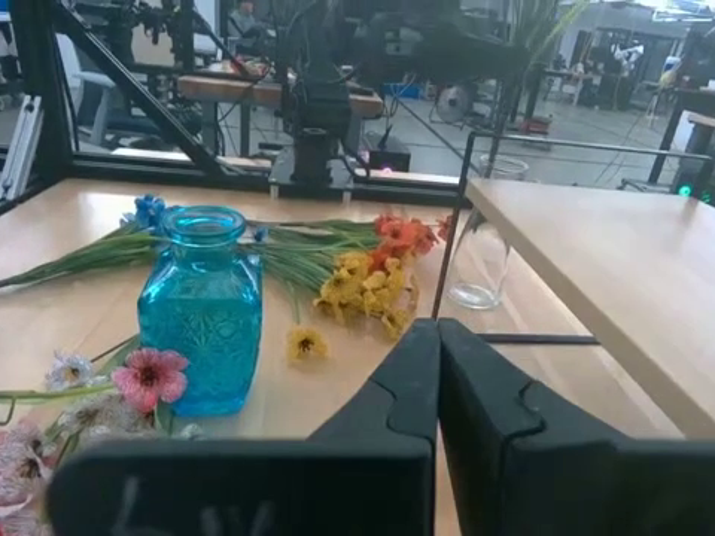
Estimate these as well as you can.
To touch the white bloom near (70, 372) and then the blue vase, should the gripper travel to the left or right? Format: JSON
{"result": "right"}
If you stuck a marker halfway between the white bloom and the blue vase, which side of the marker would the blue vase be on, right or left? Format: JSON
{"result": "right"}
